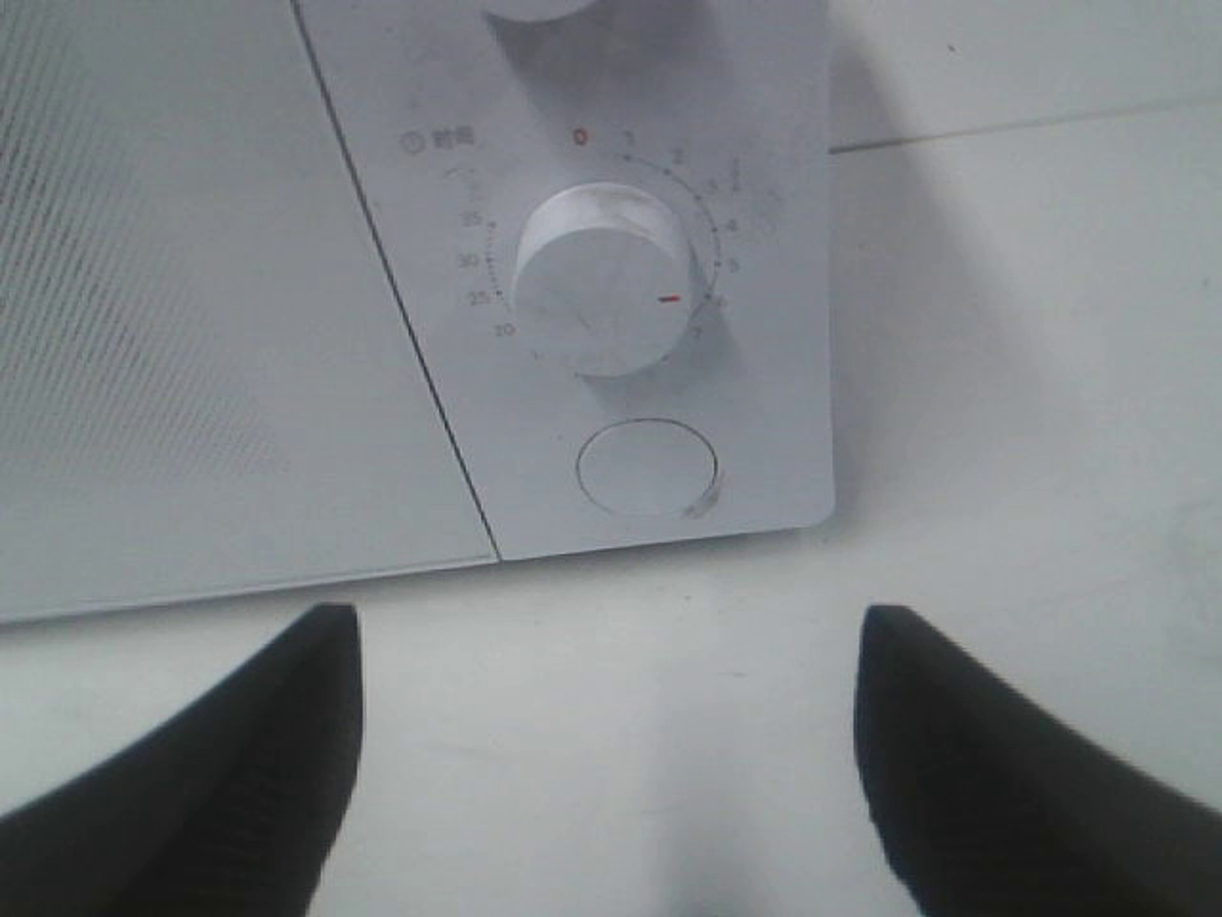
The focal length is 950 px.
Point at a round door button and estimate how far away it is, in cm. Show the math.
Pixel: (650, 470)
Opposite edges: (577, 468), (718, 468)
Size in pixels = 718 - 577 = 141 px
Physical size ≈ 3.6 cm
Depth = focal length · physical size / size in pixels = 950 · 3.6 / 141 = 24.3 cm
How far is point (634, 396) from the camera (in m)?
0.225
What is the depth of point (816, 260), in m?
0.201
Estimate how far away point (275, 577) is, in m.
0.271
